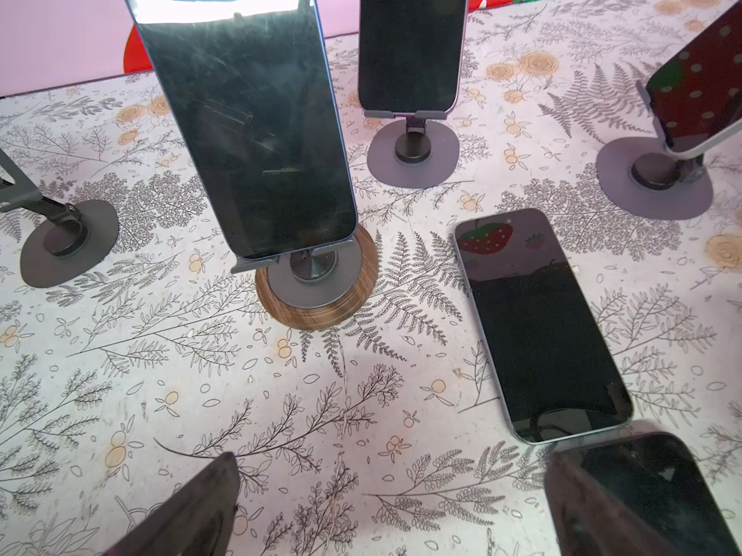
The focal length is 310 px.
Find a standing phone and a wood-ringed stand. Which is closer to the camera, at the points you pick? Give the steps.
Standing phone: at (249, 130), depth ≈ 14.5 cm
Wood-ringed stand: at (316, 298), depth ≈ 22.0 cm
Depths: 14.5 < 22.0
Closer to the camera: standing phone
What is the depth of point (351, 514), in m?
0.173
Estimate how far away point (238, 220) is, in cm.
16.1
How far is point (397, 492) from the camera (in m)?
0.176
